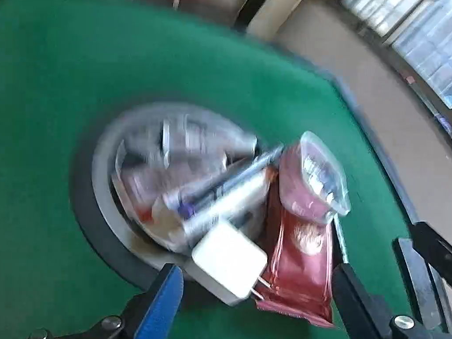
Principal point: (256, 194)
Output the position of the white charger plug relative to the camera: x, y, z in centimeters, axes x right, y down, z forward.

-2.2, 4.8, 19.1

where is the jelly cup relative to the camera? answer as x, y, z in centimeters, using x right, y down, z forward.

6.3, -2.3, 26.9

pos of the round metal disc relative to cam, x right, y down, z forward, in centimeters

-12.9, -1.2, 19.4

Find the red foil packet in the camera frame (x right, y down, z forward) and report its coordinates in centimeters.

3.8, 5.0, 23.6

